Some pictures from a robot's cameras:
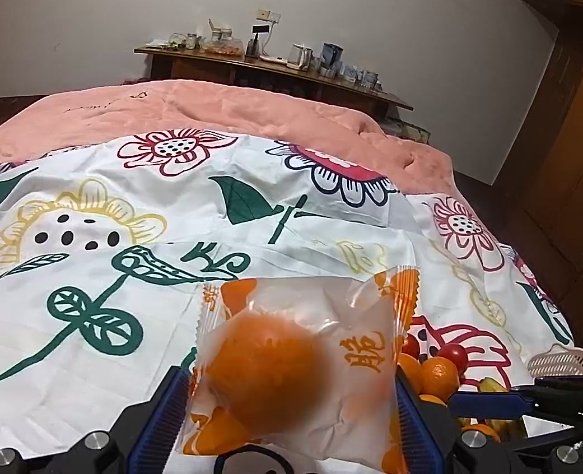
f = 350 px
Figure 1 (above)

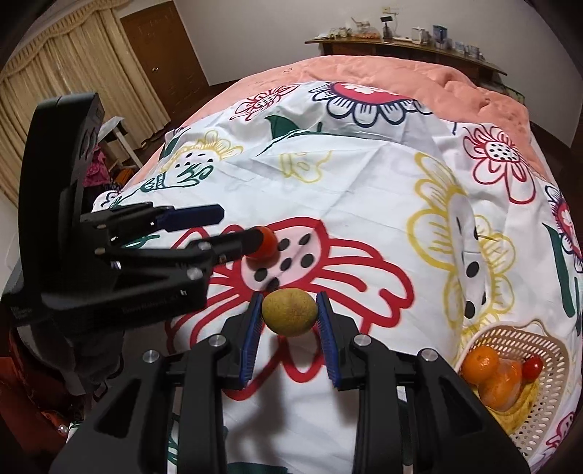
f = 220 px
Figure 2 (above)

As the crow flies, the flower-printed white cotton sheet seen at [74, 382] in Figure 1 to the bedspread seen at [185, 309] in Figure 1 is 3.3 in.
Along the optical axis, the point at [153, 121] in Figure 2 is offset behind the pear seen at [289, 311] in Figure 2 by 93.2 in.
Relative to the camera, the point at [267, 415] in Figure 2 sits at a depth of 4.1 in.
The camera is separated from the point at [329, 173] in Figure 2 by 8.7 in.
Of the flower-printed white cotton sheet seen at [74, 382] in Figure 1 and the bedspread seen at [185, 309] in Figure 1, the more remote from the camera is the bedspread.
